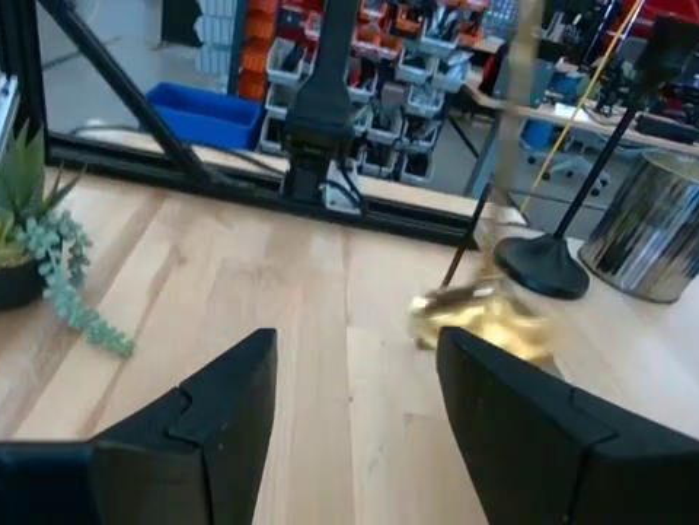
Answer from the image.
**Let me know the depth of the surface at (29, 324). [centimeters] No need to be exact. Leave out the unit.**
38

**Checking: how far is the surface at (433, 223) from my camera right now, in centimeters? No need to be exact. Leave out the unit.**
69

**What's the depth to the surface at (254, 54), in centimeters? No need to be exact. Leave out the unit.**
275

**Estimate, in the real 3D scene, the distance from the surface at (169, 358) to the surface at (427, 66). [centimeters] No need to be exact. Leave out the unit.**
207

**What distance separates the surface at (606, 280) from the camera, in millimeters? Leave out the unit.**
370

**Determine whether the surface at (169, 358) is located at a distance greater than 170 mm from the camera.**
Yes.

